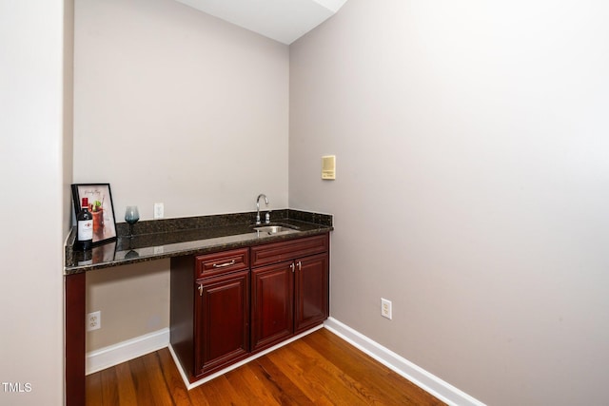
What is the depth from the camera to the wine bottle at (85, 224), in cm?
145.1
